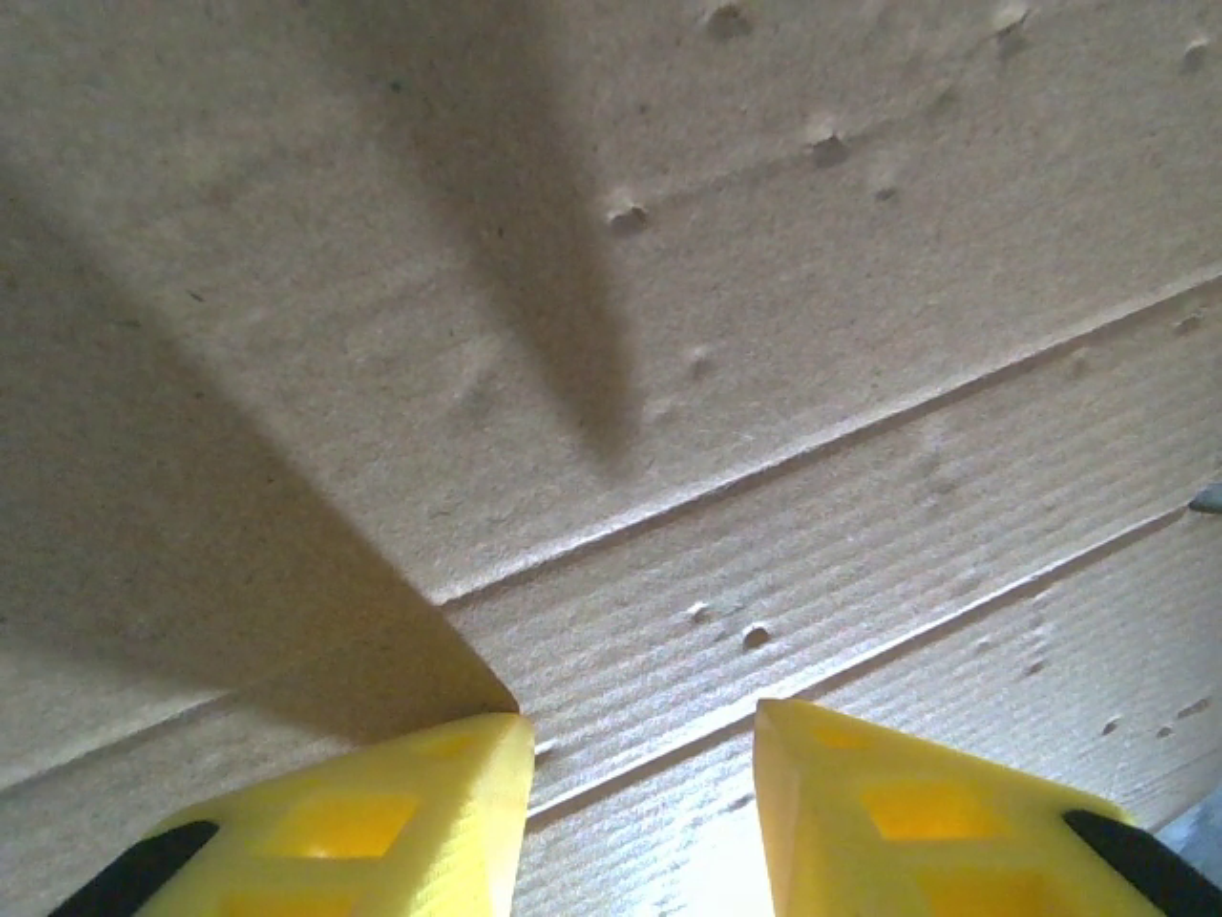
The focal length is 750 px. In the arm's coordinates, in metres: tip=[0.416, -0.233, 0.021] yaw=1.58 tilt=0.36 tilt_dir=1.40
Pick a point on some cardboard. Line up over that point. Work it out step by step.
Cardboard: pixel (625, 371)
Spot straight below the gripper: (624, 728)
Offset right in the image ≈ 0.000 m
Offset up in the image ≈ 0.049 m
Image right, in the arm's axes = (cos(yaw), sin(yaw)) = (cos(1.58), sin(1.58)) = (-0.009, 1.000)
Image up, in the arm's axes = (-sin(yaw), cos(yaw)) = (-1.000, -0.009)
Move = offset right × image right + offset up × image up = 0.000 × (-0.009, 1.000) + 0.049 × (-1.000, -0.009) = (-0.049, 0.000) m
Goal = tip + move = (0.416, -0.233) + (-0.049, 0.000) = (0.367, -0.233) m
Length of the move = √((-0.049)² + 0.000²) = 0.049 m
Lined up before moving (within 0.02 m)? 0.049 ≥ 0.02, so no
